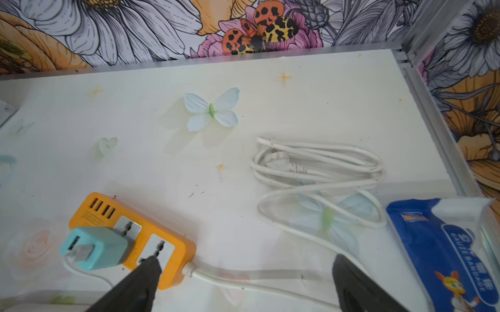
Query: Determine which is closer to the fingertips between the orange power strip at (101, 210) and the teal adapter at (105, 244).
Result: the teal adapter
